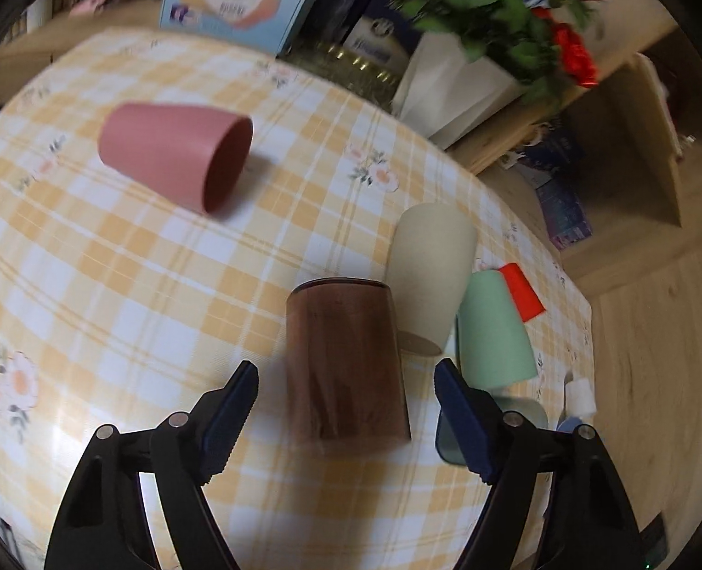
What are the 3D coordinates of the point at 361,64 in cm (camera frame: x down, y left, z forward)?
(-44.7, -2.5, 44.5)

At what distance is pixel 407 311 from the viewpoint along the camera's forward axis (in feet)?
0.60

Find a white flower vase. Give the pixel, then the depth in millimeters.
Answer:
[452, 88], 292 millimeters

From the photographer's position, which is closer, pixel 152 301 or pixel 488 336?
pixel 152 301

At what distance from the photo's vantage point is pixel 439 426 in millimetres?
214

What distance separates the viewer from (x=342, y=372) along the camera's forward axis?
13.1cm

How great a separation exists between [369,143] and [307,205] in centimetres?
13.6

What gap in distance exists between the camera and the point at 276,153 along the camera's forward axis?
0.23 m

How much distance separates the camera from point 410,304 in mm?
184

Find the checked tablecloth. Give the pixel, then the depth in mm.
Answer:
(117, 275), 139 mm

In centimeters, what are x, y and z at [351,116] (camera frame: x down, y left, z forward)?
(-21.0, -0.2, 30.8)

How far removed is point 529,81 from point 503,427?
33.6 centimetres

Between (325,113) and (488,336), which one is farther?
(325,113)

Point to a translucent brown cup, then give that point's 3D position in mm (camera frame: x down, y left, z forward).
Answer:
[344, 364], at (38, 3, 132)

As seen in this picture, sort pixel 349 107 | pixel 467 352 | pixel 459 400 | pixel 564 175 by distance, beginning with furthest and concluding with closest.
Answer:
1. pixel 564 175
2. pixel 349 107
3. pixel 467 352
4. pixel 459 400

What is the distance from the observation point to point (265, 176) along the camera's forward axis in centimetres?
21.9

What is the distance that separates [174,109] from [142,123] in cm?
2.3

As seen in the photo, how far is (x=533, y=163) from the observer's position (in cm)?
58.6

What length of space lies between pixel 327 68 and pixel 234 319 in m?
0.45

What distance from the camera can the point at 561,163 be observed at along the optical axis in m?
0.55
